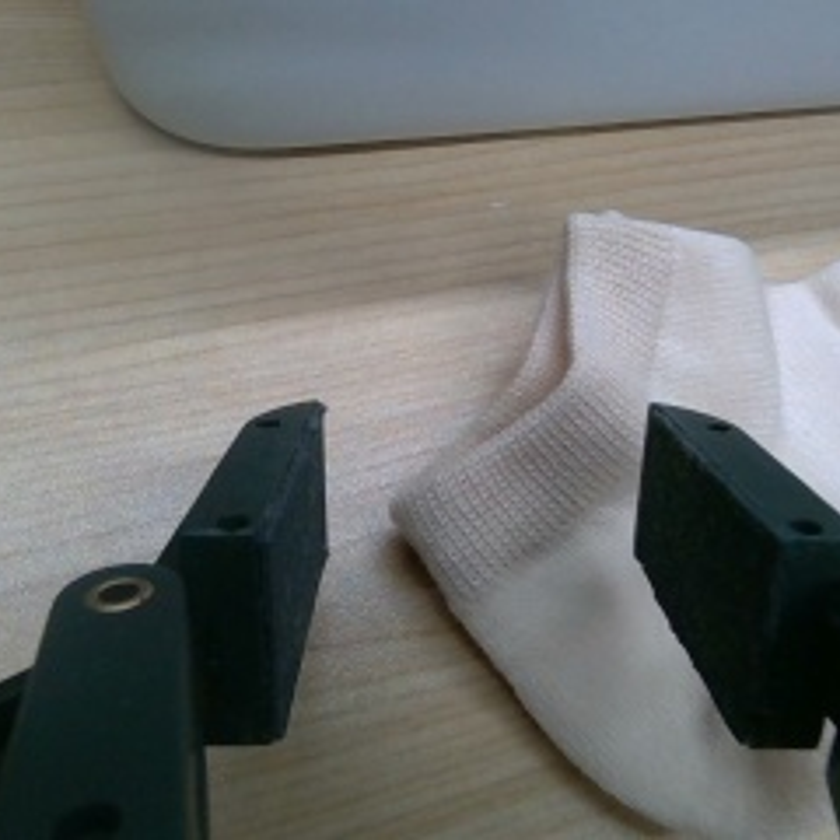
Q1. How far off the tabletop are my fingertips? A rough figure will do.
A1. 2 cm

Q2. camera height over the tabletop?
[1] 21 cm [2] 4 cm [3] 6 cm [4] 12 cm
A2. [4]

